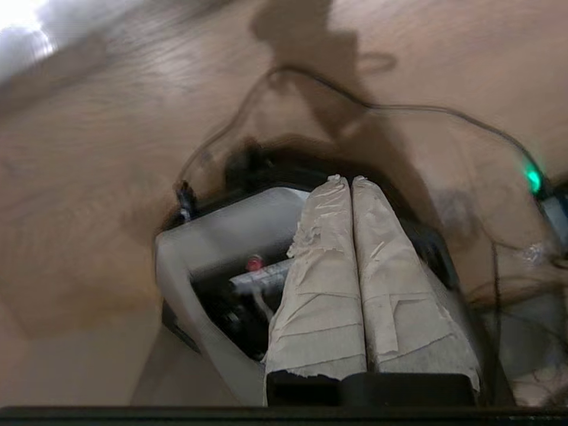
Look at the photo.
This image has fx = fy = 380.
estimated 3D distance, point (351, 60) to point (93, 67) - 0.47 meters.
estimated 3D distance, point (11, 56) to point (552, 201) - 1.08 meters.
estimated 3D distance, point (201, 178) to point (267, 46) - 0.32 meters.
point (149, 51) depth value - 0.70 meters.
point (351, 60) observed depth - 0.66 meters.
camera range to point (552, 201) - 0.73 meters.
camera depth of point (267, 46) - 0.66 meters.
